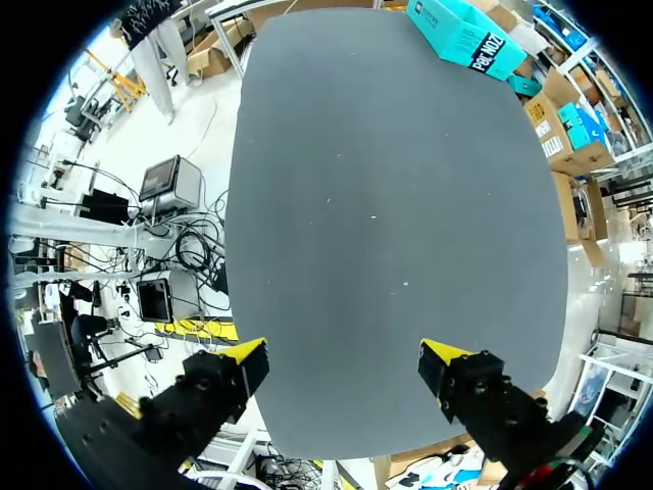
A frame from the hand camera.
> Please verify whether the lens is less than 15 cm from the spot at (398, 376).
no
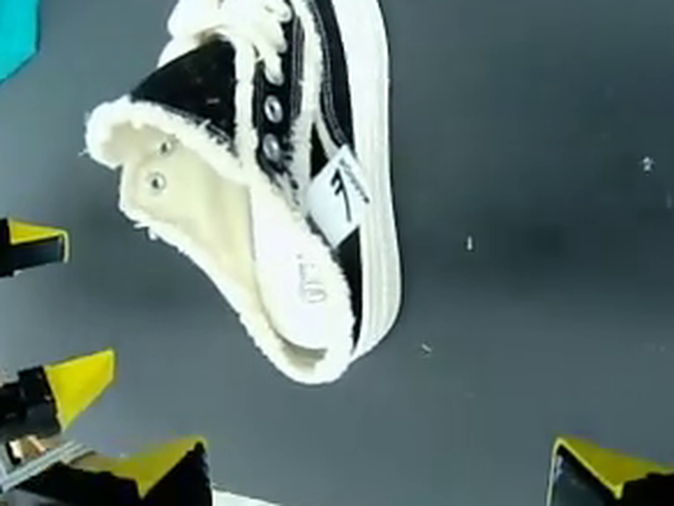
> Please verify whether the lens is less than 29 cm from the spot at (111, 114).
yes
